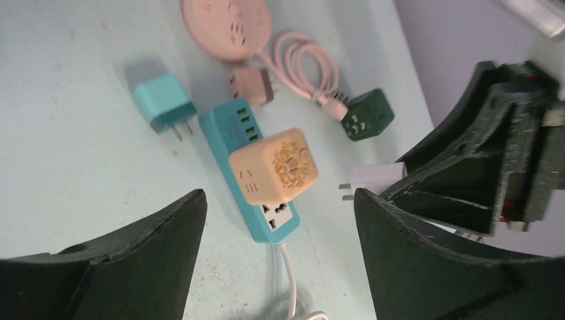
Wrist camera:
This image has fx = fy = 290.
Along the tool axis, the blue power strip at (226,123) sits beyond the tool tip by 0.14 m.
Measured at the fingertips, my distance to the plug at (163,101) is 0.17 m.
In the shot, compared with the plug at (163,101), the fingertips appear lower.
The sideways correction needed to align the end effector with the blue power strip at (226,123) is 0.06 m left.
